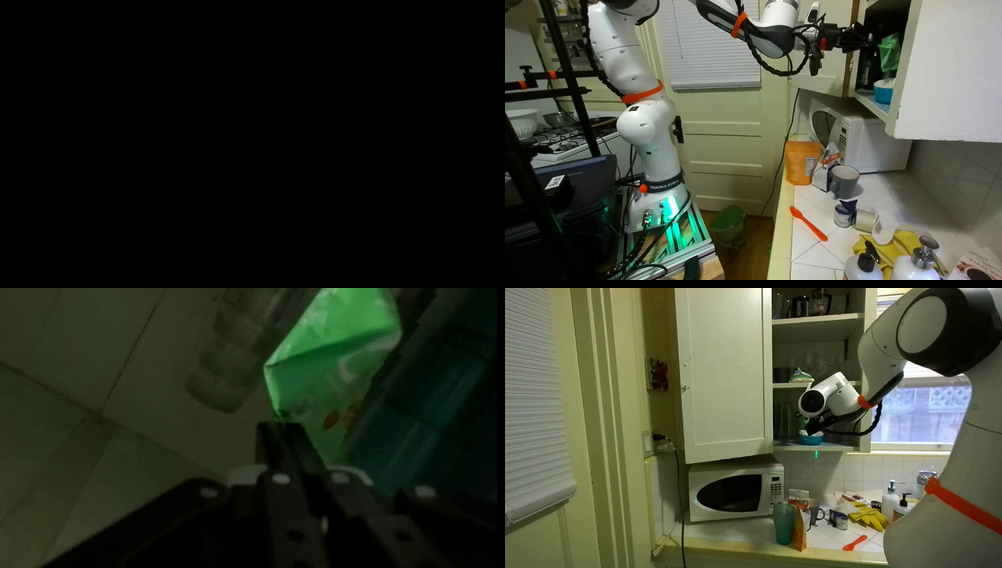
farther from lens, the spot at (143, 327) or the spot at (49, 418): spot at (143, 327)
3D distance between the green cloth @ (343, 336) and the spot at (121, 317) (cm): 33.1
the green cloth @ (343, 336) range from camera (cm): 15.8
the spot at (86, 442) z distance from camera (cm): 38.8
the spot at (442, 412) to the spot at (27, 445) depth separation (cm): 7.4
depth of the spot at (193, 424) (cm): 47.8
